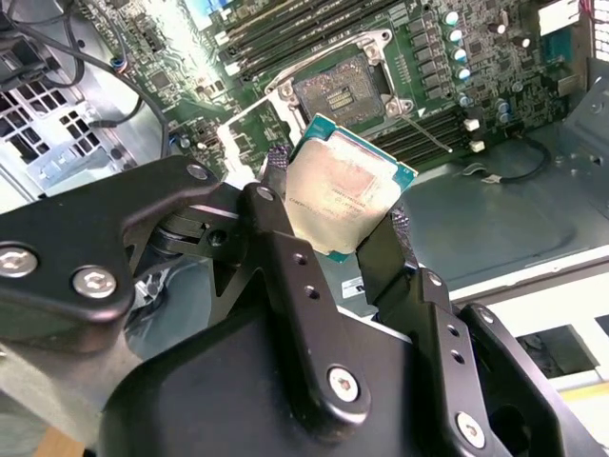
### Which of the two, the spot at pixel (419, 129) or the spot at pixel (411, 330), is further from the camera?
The spot at pixel (419, 129)

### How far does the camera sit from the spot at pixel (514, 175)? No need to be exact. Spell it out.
Two hundred eighty-one millimetres

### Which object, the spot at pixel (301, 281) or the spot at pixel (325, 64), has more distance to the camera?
The spot at pixel (325, 64)

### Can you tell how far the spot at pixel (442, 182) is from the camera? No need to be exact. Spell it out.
Three hundred twenty millimetres

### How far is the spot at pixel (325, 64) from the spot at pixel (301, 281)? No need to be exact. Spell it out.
Two hundred forty-one millimetres

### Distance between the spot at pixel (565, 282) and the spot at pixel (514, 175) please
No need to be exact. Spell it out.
One hundred five millimetres

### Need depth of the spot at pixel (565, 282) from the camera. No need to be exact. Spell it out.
Two hundred three millimetres

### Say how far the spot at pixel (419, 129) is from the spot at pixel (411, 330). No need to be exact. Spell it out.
Two hundred forty-three millimetres

